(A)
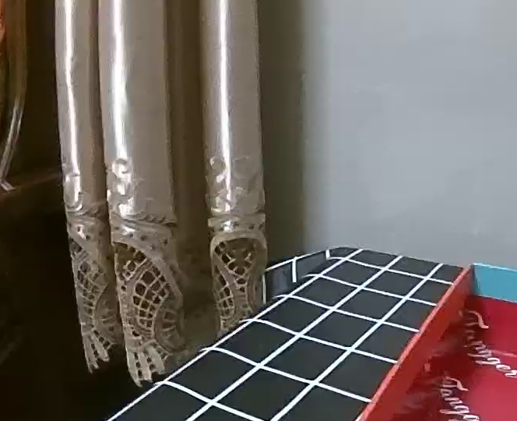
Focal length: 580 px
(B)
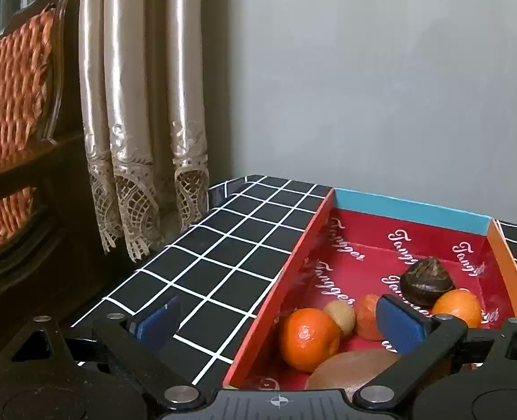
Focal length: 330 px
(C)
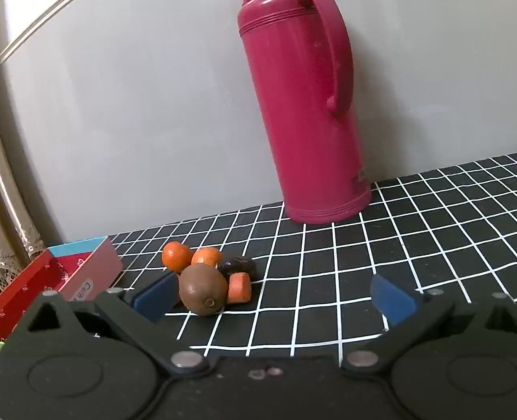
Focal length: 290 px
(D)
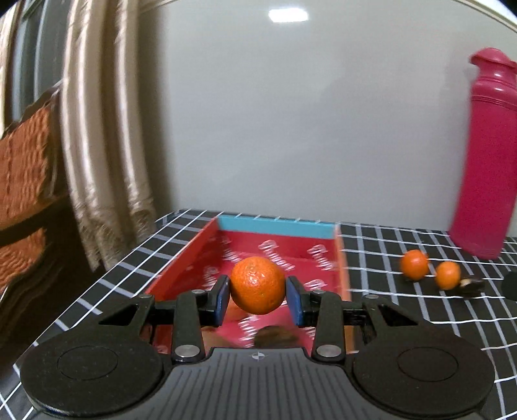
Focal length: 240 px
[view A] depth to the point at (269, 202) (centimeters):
67.2
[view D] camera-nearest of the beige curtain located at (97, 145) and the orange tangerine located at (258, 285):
orange tangerine
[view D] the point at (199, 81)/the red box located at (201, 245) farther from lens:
point at (199, 81)
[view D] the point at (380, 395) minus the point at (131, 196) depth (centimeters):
-47.1
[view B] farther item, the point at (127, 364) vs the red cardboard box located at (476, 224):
red cardboard box located at (476, 224)
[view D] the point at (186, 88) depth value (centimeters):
46.7
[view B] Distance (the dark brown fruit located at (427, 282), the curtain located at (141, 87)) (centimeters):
45.6
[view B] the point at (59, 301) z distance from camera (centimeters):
57.2
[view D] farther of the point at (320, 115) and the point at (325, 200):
point at (325, 200)
